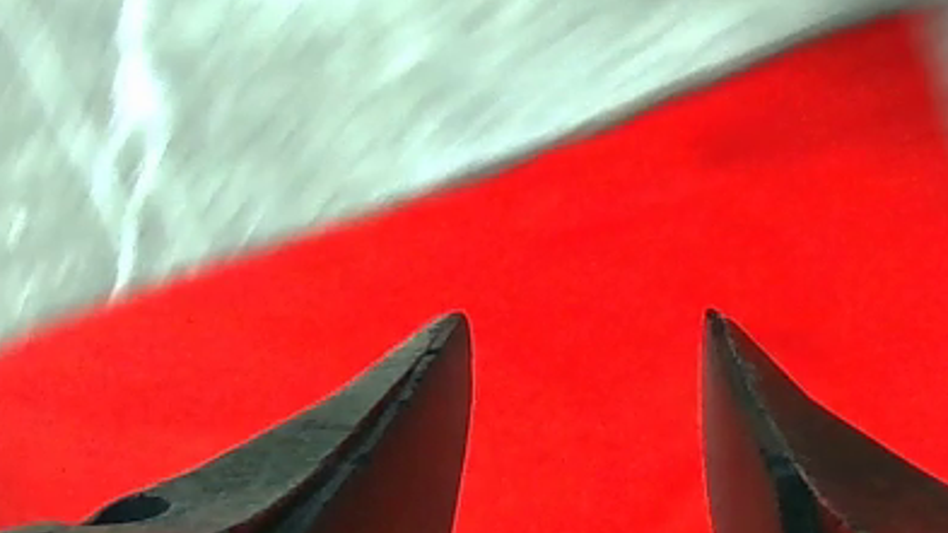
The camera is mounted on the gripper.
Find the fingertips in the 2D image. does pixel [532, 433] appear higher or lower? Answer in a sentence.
In the 2D image, pixel [532, 433] appears lower than the fingertips.
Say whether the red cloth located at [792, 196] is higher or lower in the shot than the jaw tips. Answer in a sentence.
The red cloth located at [792, 196] is higher in the shot.
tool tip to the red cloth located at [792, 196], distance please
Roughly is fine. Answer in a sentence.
The separation between the fingertips and the red cloth located at [792, 196] measures 3 inches.
